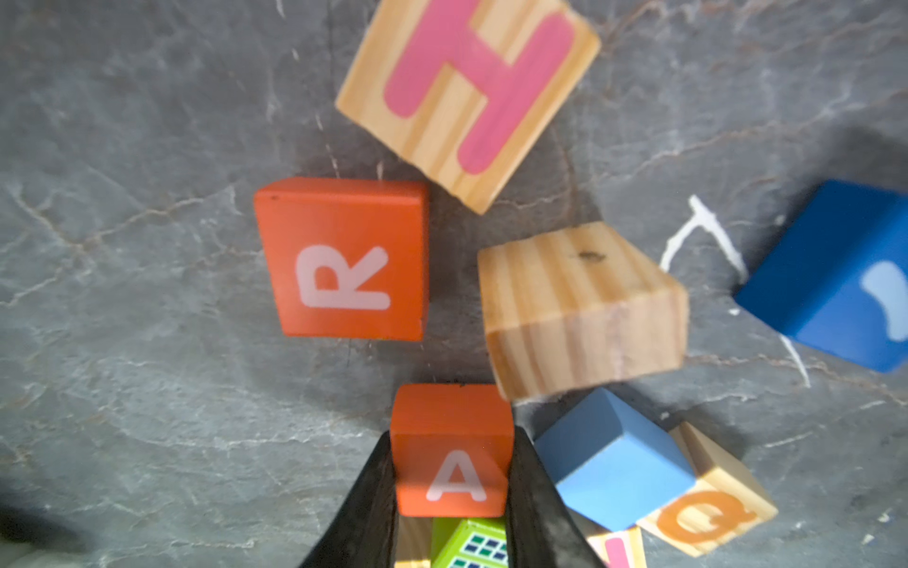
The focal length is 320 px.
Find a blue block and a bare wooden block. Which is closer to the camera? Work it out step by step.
Blue block: at (619, 470), depth ≈ 8.2 cm
Bare wooden block: at (584, 312), depth ≈ 4.7 cm
Comparison: 4.7 < 8.2
Closer: bare wooden block
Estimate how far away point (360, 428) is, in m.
0.099
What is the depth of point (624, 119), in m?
0.063
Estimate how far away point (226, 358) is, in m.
0.089
